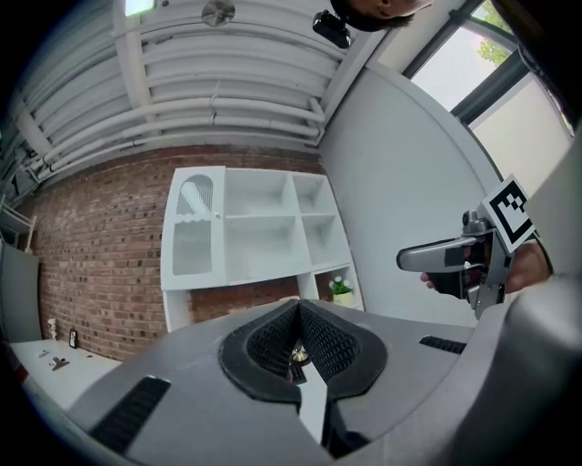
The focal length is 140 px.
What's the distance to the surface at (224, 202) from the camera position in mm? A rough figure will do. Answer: 652 mm
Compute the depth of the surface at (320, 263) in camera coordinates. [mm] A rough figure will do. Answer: 989 mm
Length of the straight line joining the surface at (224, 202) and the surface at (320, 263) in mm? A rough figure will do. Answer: 752 mm
